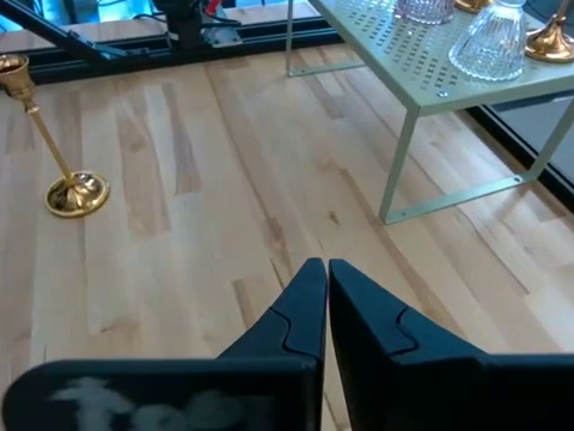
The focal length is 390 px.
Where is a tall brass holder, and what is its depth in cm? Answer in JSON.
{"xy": [77, 193], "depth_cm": 42.6}
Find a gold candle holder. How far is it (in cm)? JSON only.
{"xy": [553, 47], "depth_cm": 38.5}
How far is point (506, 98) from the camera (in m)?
0.355
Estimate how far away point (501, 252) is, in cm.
42.0
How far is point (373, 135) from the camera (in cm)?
53.5
